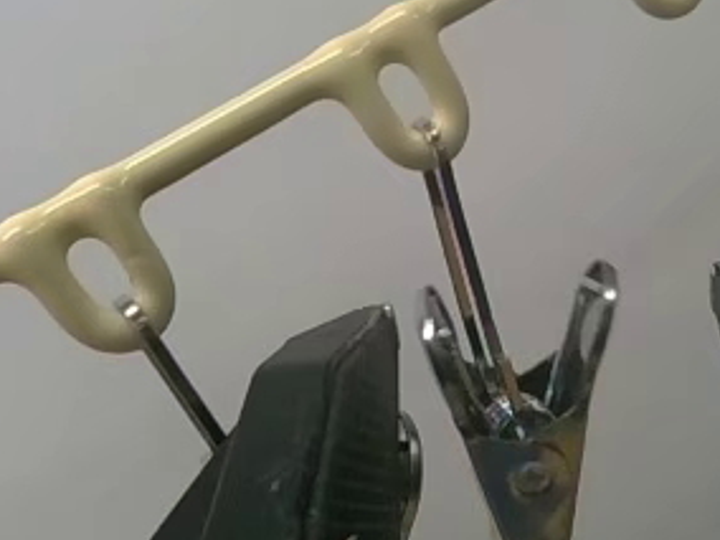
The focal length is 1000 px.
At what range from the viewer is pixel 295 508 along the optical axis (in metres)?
0.07

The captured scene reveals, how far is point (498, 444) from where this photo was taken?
0.14 meters

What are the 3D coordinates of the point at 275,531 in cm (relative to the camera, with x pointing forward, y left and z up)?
(7.0, 0.6, -1.8)

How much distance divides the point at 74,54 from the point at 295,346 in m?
0.52

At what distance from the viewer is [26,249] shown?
0.455ft

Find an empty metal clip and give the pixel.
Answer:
(526, 485)

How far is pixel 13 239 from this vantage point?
0.454 feet

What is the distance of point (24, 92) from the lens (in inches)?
22.71

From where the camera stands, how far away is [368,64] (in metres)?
0.14

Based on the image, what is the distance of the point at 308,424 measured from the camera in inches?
3.14

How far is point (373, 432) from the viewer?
0.09 meters

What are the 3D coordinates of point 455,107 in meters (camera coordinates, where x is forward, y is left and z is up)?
(0.142, -0.014, 0.023)

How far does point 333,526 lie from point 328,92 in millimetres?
84
